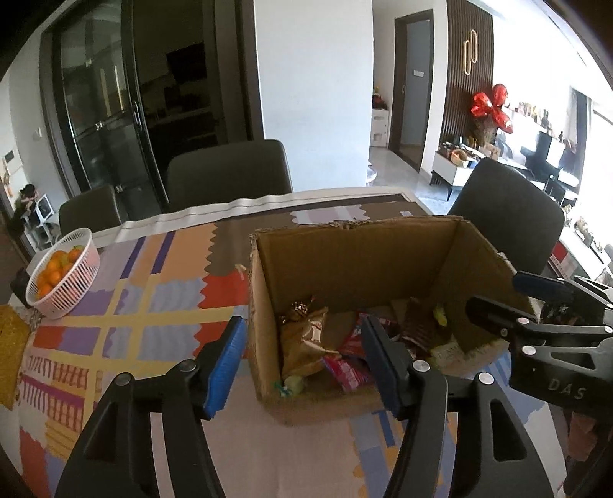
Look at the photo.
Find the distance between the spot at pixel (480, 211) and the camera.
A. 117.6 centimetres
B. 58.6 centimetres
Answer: B.
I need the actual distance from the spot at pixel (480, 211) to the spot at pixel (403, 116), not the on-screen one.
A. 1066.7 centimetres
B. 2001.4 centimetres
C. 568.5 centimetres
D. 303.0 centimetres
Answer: D.
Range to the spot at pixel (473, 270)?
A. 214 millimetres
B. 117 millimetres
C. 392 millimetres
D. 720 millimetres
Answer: A.
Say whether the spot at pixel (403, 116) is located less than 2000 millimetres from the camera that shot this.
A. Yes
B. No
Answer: B.
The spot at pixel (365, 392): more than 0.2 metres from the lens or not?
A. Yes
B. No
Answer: B.
